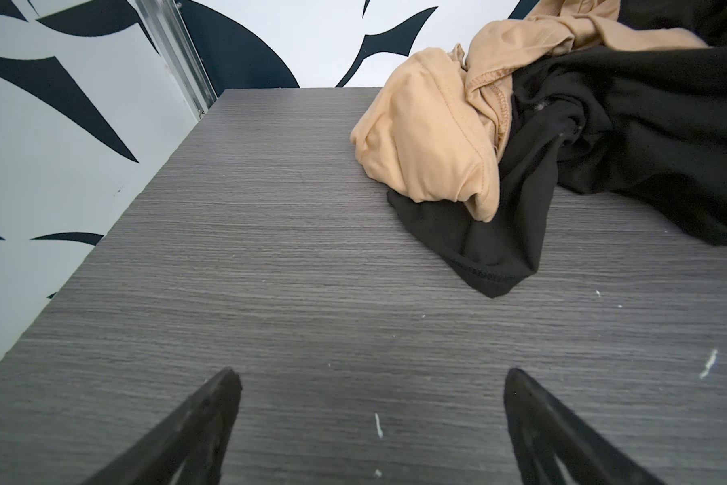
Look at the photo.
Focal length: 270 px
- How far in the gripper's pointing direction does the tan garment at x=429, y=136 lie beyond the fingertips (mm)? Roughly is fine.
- Approximately 149 mm.
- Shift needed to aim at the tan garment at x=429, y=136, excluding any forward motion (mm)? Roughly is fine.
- Right: 50 mm; up: 57 mm.
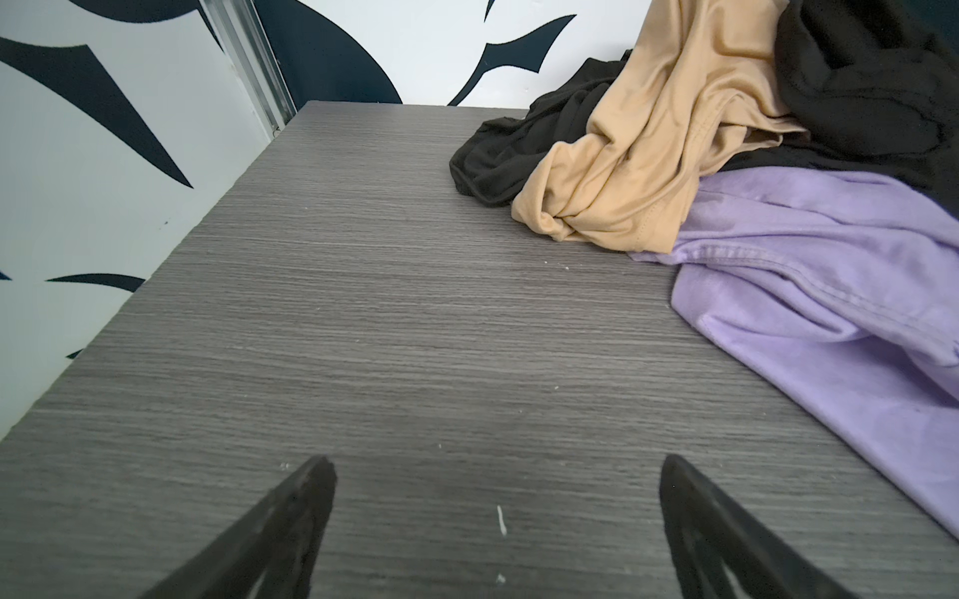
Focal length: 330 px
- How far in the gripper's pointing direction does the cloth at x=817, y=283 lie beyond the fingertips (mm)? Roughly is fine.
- Approximately 92 mm.
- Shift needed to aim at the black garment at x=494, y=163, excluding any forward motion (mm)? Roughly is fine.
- Right: 8 mm; up: 49 mm.
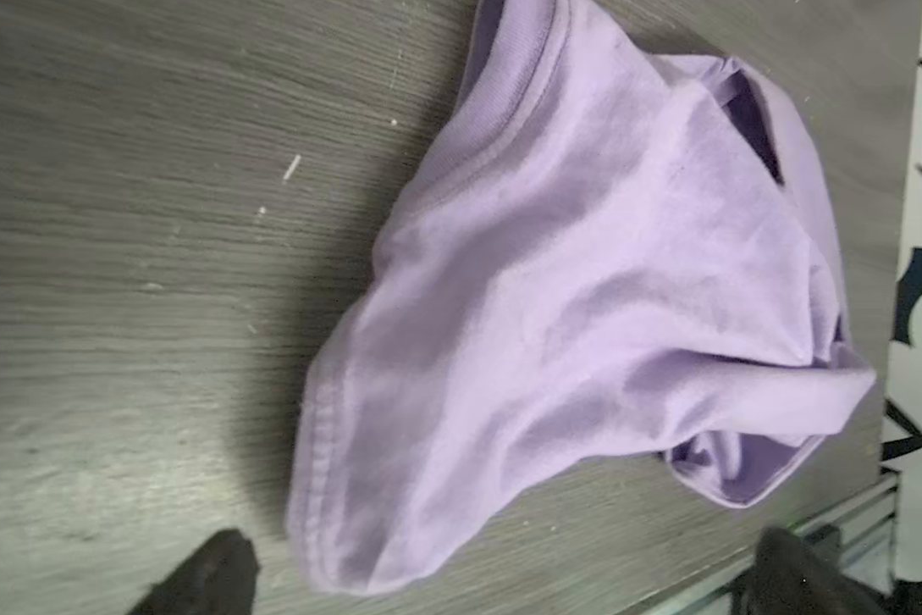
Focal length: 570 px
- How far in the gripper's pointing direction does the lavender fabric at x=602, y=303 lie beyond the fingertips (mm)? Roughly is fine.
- Approximately 122 mm.
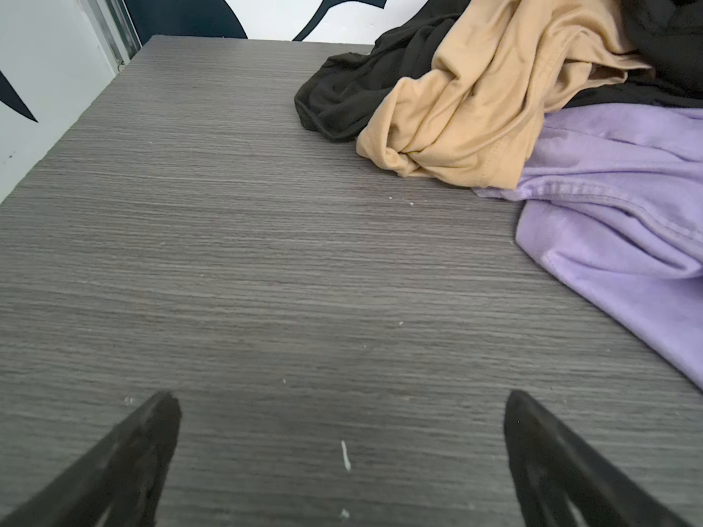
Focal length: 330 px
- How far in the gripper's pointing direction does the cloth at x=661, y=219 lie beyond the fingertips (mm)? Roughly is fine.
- Approximately 93 mm.
